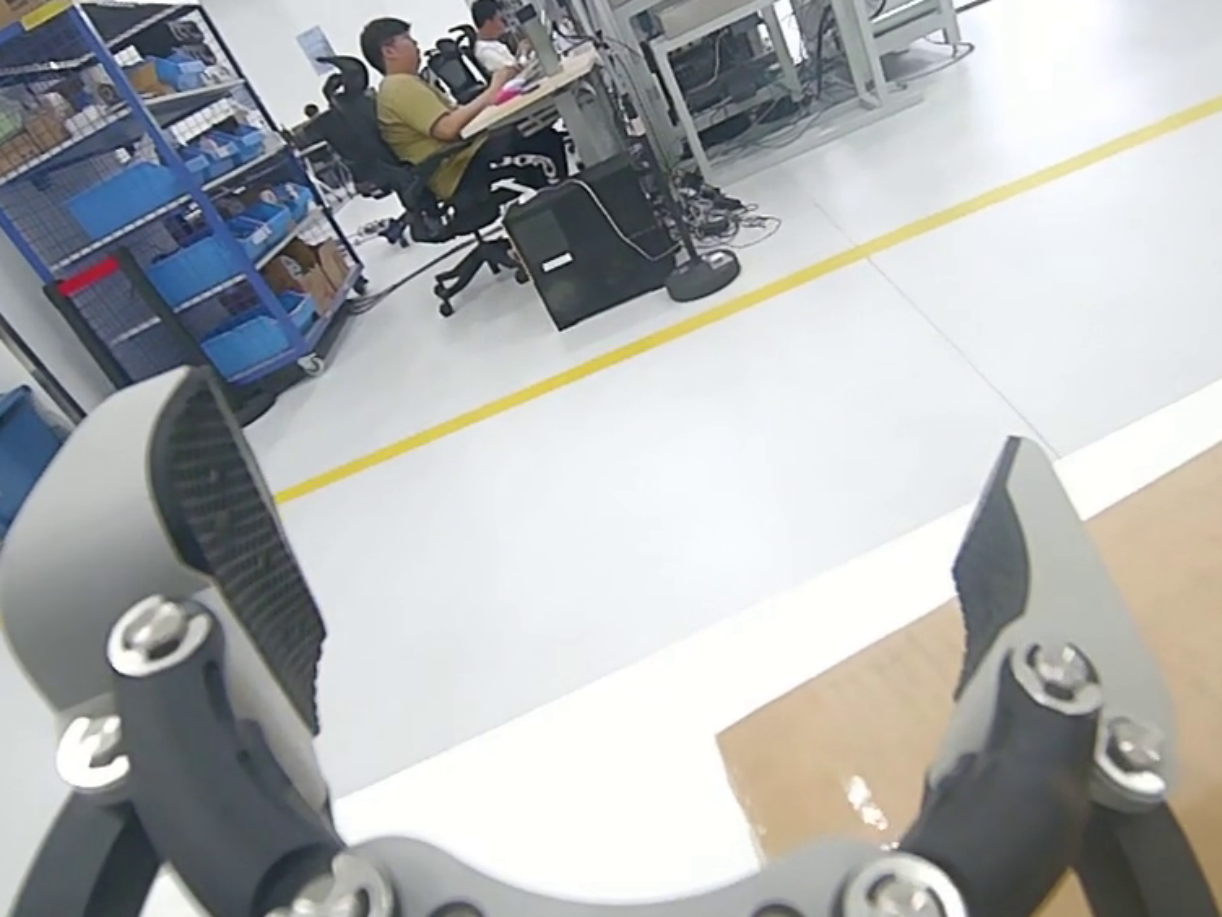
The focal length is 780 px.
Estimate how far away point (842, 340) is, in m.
1.96
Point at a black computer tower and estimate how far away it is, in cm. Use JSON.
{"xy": [590, 236], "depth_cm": 265.8}
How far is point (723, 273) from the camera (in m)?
2.54
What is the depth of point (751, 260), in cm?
262.1
